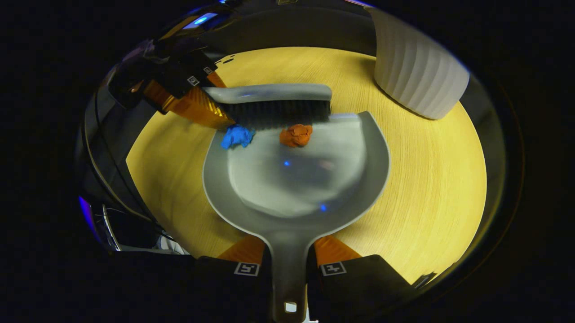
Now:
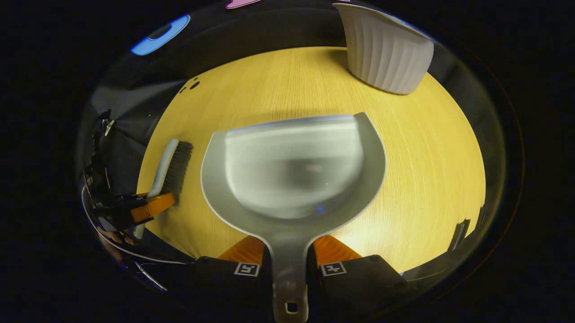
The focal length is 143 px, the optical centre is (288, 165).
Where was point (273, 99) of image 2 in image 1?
hidden
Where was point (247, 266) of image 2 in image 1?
on the gripper
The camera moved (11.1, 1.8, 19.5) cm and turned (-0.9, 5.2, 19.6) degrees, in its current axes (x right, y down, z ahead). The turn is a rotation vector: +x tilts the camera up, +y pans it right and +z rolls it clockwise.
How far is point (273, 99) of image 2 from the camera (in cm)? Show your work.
Match in image 1: hidden, so can't triangulate
Depth by eye ≈ 25.1 cm
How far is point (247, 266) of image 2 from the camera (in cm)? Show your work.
Match in image 1: it moves with the camera, so can't triangulate
Depth by eye ≈ 6.5 cm
